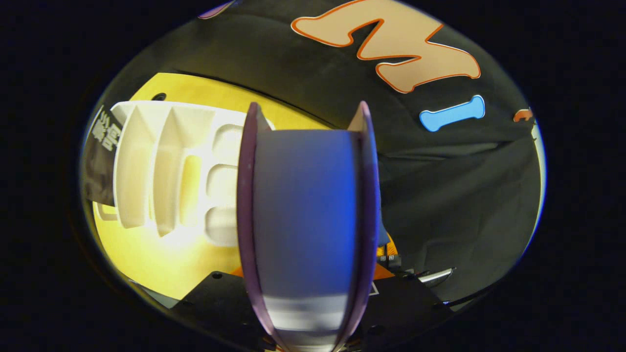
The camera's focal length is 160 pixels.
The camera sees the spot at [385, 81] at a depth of 0.259 meters.
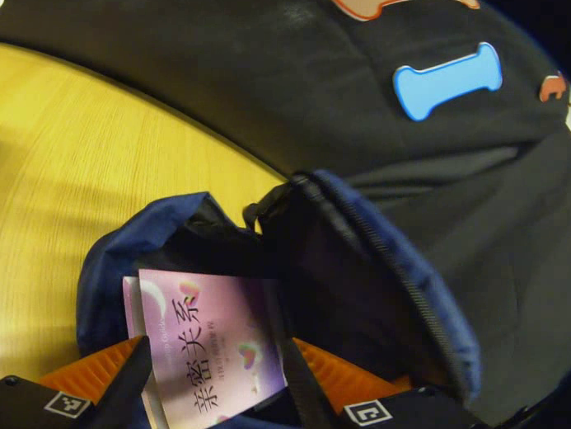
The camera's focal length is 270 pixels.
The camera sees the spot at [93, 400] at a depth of 0.054 meters.
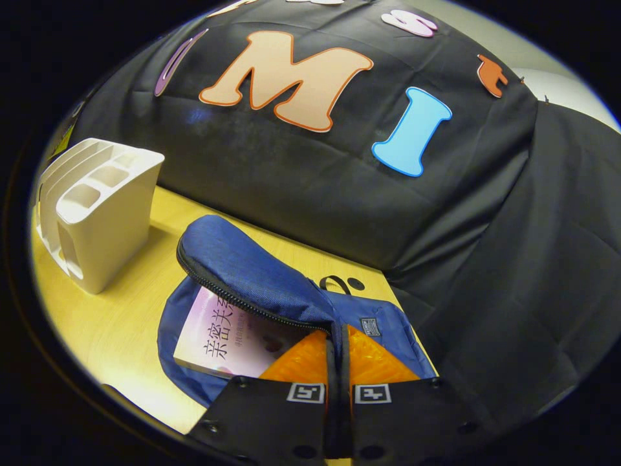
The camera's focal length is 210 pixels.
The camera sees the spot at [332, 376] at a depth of 0.074 meters.
